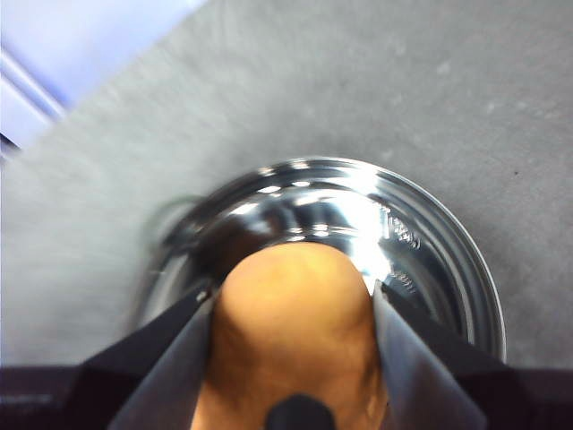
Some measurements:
Q: Give a pixel on a pot, and its distance along the optical axis in inches.
A: (421, 243), 11.2 inches
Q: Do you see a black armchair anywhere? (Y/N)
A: N.
